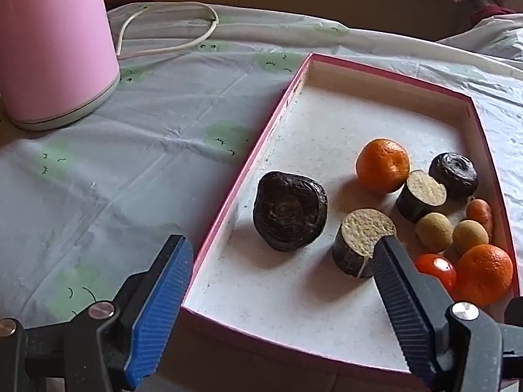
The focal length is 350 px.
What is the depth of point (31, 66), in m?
0.263
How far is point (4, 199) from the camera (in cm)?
22.6
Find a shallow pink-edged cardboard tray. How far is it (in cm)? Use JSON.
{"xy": [294, 306], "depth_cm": 18.6}
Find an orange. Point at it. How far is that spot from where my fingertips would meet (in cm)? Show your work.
Where the fingertips would meet: at (280, 238), depth ≈ 13.1 cm
Orange: at (383, 163), depth ≈ 24.1 cm
Ahead = object depth − fingertip depth = 24.1 − 13.1 = 11.0 cm
Right of the fingertips ≈ 7.2 cm
Down from the fingertips ≈ -2.3 cm
Total distance = √(ahead² + right² + down²) = √(11.0² + 7.2² + (-2.3)²) = 13.3 cm
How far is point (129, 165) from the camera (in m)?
0.269
